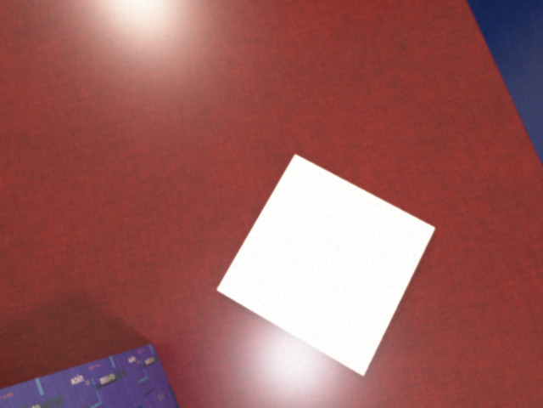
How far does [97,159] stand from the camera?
271mm

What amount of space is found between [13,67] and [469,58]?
0.992 ft

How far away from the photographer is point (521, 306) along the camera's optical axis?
0.247 m

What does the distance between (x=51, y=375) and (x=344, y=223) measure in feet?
0.556

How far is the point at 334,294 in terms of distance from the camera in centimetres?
24.5

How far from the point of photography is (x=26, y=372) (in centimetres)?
24.2

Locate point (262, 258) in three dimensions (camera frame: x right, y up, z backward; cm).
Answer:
(-0.5, -3.2, -25.1)

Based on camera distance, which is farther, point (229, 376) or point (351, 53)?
point (351, 53)

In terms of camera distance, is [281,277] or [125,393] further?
[281,277]

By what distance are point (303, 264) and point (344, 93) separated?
114mm

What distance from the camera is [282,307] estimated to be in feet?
0.801

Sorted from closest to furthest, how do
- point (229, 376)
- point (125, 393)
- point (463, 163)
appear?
point (125, 393) < point (229, 376) < point (463, 163)

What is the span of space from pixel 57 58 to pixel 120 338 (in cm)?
18.8

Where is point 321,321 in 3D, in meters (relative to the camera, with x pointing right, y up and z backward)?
(0.028, -0.066, -0.242)

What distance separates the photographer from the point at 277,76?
11.12 inches

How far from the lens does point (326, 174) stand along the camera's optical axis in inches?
10.31

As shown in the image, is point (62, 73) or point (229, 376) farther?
point (62, 73)

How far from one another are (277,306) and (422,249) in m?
0.090

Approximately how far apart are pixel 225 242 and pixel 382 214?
0.095 m

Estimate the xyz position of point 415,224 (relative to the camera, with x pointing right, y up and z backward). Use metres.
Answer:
(0.085, -0.012, -0.254)

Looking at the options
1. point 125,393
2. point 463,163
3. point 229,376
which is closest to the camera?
point 125,393

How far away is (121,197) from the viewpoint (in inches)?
10.44

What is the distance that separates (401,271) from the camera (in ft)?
0.813
